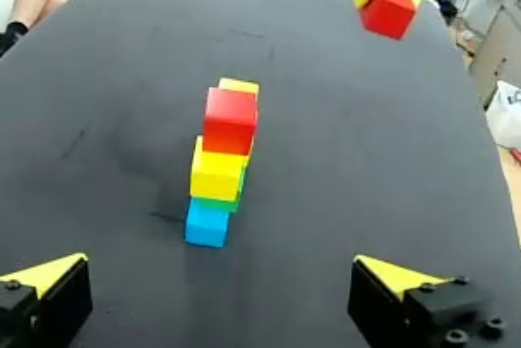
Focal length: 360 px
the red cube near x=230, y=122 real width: 3.0 centimeters
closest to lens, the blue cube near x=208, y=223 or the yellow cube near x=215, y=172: the yellow cube
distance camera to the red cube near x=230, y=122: 21.1 centimeters
